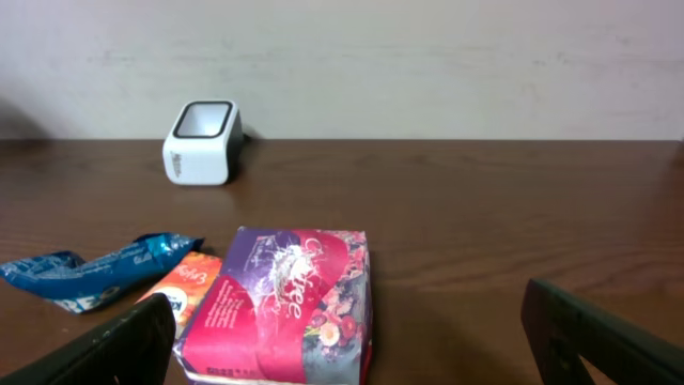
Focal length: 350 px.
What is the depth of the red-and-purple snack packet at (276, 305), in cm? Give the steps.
Actual size ≈ 11.5 cm
Endpoints: (200, 306), (370, 305)
Apparent size = √((370 − 200)² + (306 − 305)²) = 170 px
Depth = focal length × actual size / apparent size = 350 × 11.5 / 170 = 23.7 cm
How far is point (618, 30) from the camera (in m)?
0.48
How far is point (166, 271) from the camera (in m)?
0.31
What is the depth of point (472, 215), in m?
0.41
